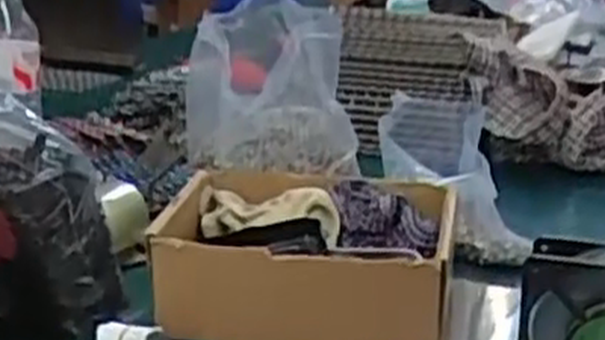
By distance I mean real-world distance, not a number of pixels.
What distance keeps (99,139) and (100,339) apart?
551 millimetres

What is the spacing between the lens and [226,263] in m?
0.701

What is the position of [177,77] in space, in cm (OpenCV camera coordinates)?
(-16.4, -12.1, 131.4)

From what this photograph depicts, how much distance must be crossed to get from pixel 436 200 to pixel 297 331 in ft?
0.578

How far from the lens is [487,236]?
908mm

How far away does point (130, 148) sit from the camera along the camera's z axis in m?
1.184

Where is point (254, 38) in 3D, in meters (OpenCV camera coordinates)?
(-0.041, -0.113, 0.868)

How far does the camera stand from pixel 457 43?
135.9 cm

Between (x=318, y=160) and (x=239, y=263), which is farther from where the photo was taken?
(x=318, y=160)

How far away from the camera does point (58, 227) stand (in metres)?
0.696

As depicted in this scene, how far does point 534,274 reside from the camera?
1.961 feet

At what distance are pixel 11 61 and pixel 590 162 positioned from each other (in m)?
0.670

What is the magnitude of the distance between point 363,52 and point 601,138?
33.6 cm

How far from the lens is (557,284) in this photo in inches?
23.20

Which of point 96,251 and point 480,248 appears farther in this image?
point 480,248

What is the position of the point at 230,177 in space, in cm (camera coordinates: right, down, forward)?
(-6.0, 0.6, 83.3)

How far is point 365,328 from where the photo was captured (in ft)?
2.305

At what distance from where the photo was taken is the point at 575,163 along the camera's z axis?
119.9 centimetres

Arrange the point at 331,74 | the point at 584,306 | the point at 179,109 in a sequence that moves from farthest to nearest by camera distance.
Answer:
the point at 179,109 > the point at 331,74 > the point at 584,306

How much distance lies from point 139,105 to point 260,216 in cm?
57.1

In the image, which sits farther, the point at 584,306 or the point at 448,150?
the point at 448,150

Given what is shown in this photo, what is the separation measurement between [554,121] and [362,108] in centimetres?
24.4

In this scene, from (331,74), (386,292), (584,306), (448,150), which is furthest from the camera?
(448,150)
